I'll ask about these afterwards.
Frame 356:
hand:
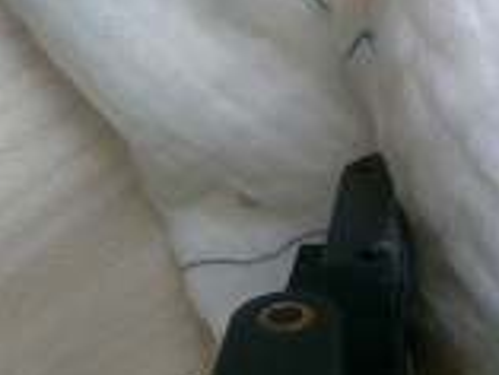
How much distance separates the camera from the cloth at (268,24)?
About 93 mm

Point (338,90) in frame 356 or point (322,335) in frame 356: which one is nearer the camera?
Point (322,335) in frame 356

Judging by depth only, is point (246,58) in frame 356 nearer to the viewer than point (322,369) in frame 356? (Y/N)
N

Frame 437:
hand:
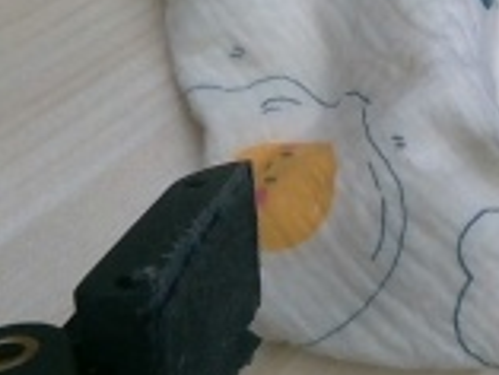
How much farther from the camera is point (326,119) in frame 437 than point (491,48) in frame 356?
116 mm

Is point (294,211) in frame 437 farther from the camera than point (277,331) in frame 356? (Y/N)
Y

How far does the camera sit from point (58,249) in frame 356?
About 124 mm

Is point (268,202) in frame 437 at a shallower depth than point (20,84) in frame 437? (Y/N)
Y

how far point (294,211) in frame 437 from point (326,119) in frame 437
About 32 mm

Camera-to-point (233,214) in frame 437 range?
About 95 mm

